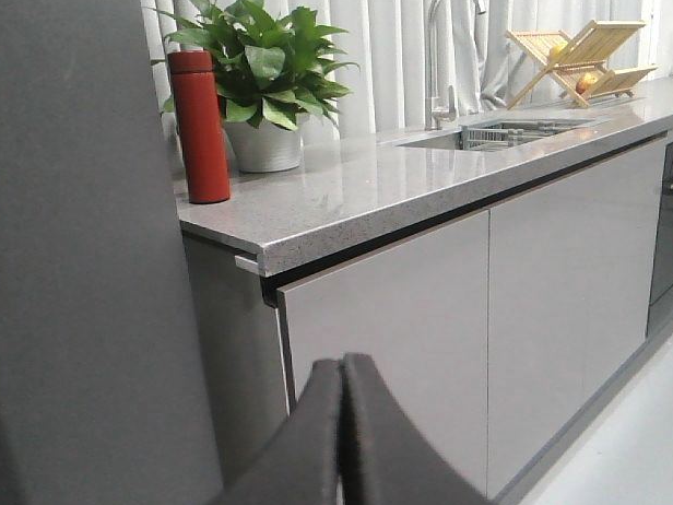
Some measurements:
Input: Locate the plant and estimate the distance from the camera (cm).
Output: x=263, y=71, 92.9 cm
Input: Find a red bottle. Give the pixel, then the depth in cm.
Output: x=199, y=125, 81.9 cm
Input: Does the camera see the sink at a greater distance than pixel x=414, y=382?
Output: Yes
